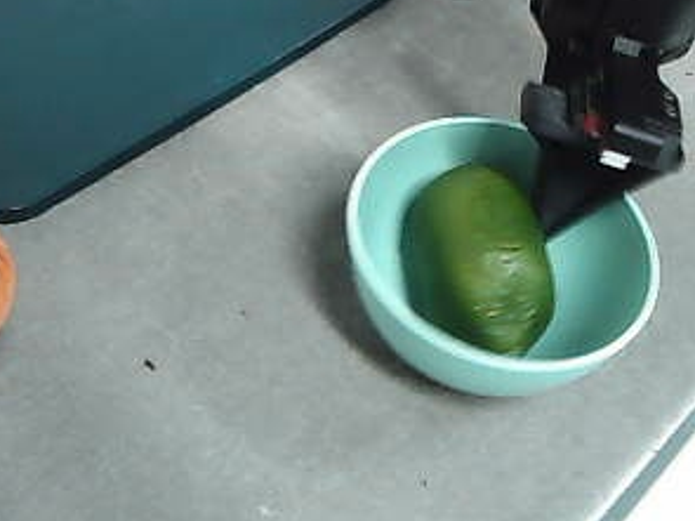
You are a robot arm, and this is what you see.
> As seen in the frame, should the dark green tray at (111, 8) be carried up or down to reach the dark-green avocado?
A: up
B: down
B
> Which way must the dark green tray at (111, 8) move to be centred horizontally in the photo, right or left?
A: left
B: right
B
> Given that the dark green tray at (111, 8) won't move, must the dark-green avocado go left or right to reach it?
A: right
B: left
B
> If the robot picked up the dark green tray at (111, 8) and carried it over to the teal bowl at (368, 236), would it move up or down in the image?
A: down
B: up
A
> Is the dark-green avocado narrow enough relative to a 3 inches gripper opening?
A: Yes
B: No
A
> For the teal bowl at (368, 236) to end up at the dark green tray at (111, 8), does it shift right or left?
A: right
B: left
B
